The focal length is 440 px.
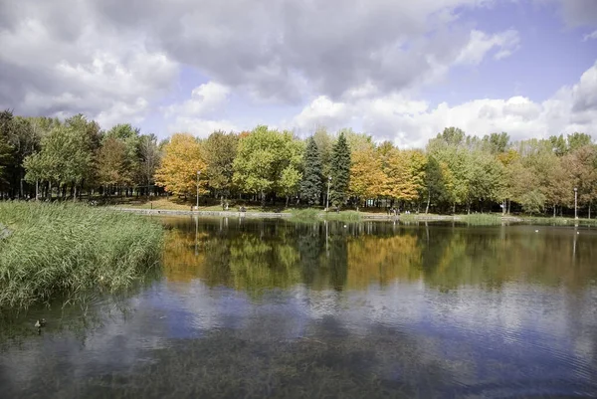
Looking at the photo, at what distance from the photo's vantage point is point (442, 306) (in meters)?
13.7

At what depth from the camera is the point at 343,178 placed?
67.8 meters

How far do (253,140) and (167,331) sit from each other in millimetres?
58288

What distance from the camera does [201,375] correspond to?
8344mm

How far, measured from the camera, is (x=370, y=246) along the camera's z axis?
29.0m

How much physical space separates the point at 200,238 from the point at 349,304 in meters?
18.7

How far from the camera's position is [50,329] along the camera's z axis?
415 inches

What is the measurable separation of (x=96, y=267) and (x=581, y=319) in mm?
15485

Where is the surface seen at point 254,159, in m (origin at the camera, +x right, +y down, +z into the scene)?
(-6.53, -5.87, 64.88)

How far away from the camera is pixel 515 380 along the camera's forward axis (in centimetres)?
855

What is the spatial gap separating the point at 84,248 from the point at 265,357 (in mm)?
8563

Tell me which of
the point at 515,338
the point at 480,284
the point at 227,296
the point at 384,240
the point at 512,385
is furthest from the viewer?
the point at 384,240

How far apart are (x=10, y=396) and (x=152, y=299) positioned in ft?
20.9

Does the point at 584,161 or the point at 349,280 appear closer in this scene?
the point at 349,280

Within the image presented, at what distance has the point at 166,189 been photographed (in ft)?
226

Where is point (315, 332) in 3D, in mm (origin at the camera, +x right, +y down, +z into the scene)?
(431, 3298, 10883)

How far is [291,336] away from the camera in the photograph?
1055 centimetres

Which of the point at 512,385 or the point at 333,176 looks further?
the point at 333,176

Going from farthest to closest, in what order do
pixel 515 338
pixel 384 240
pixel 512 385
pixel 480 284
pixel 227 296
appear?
pixel 384 240 > pixel 480 284 > pixel 227 296 > pixel 515 338 > pixel 512 385

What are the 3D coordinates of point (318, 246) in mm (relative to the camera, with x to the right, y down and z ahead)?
(1304, 2990, 28125)

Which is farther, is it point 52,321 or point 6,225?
point 6,225

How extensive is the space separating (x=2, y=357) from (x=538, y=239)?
38.5 m

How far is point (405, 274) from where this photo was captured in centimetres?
1920
